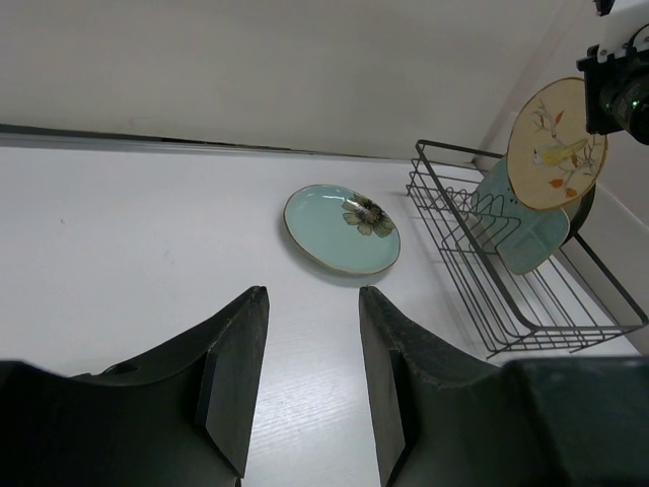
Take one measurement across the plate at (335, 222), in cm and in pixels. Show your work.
Real span ≈ 19.8 cm
Opposite edges: (287, 202), (397, 257)
Span in the image = √((397 - 287)² + (257 - 202)²) = 123 px
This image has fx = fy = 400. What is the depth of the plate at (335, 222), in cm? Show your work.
Distance = focal length · real span / span in the image = 400 · 19.8 / 123 = 64.4 cm
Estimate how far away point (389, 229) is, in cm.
68.0
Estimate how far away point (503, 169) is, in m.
0.734
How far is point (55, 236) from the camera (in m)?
0.478
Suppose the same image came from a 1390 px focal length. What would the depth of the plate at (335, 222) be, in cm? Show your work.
Distance = focal length · real span / span in the image = 1390 · 19.8 / 123 = 223.8 cm
